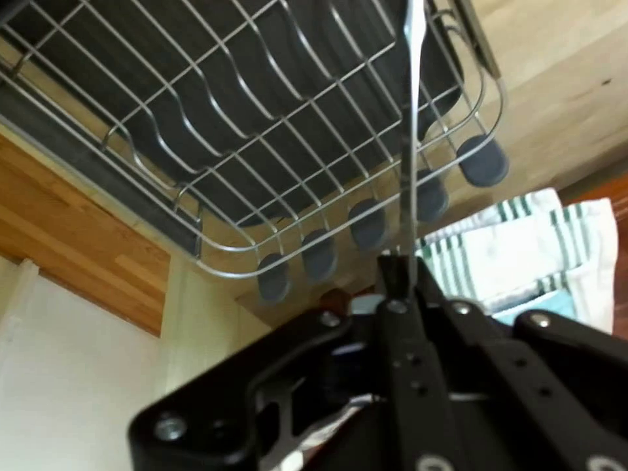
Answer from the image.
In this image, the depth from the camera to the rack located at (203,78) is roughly 42 cm.
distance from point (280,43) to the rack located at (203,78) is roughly 7 cm
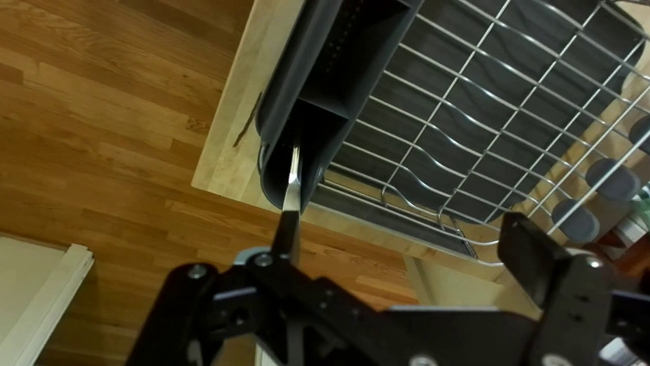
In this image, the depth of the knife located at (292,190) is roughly 35 cm.
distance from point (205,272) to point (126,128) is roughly 152 cm
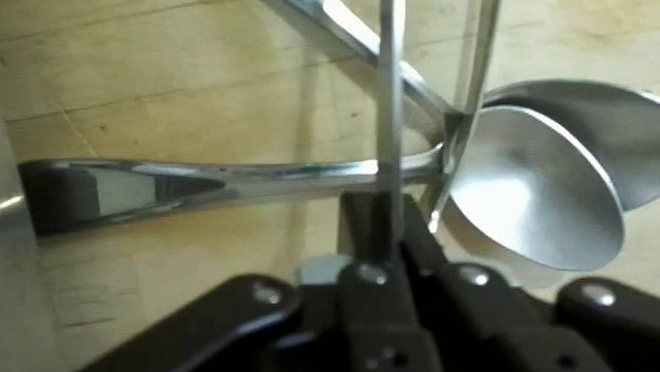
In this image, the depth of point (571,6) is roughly 22 cm.
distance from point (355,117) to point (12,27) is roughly 10 cm
